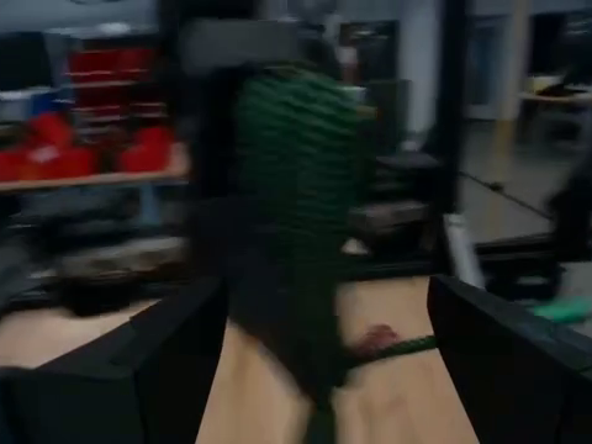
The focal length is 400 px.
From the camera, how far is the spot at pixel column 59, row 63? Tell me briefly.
The range from the camera to the spot at pixel column 59, row 63 is 4.105 metres.
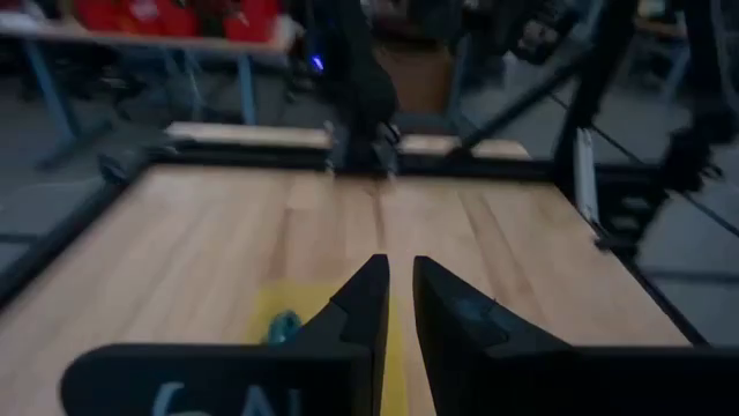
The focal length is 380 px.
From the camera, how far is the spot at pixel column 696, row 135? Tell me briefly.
The range from the camera to the spot at pixel column 696, row 135 is 0.677 metres.
